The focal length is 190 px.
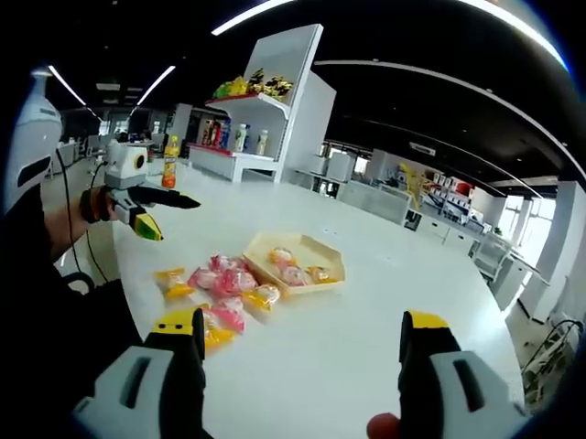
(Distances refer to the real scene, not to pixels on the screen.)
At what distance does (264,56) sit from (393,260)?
1739 mm

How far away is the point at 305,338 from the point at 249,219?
1.387ft

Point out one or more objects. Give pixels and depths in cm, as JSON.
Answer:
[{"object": "orange bottle", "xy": [170, 169], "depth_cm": 63.8}]

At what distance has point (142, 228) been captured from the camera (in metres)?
0.185

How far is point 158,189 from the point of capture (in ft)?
0.913

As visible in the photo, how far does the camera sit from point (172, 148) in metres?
0.611

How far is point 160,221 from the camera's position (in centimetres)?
41.0

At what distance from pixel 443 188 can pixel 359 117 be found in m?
4.196

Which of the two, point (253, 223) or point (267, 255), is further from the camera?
point (253, 223)

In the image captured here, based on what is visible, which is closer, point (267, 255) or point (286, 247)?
point (267, 255)

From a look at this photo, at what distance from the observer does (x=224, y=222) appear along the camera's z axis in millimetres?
515

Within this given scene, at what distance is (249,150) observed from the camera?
1.262 metres

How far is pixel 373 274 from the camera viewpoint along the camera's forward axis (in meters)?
0.437

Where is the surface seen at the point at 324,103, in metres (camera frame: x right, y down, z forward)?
(0.436, -2.180, 3.128)

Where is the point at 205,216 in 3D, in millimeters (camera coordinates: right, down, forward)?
(-283, -11, 522)

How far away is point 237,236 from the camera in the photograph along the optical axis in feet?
1.518

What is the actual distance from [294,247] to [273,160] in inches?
34.71

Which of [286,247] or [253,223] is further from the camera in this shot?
[253,223]
